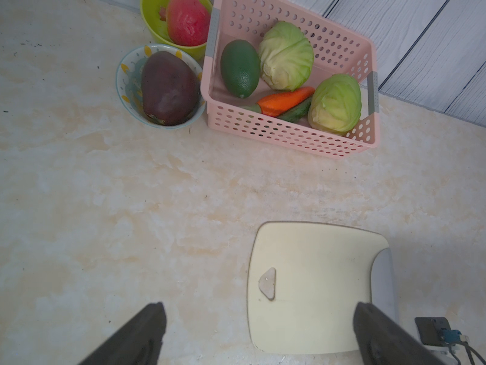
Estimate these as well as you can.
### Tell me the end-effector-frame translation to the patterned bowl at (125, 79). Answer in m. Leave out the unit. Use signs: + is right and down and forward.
[-0.170, -0.085, +0.248]

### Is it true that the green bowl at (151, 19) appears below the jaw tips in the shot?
Nope.

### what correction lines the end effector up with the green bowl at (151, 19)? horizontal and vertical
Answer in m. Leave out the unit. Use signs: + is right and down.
[-0.155, -0.164]

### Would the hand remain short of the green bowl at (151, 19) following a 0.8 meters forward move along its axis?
Nope.

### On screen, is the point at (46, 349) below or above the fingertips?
Below.

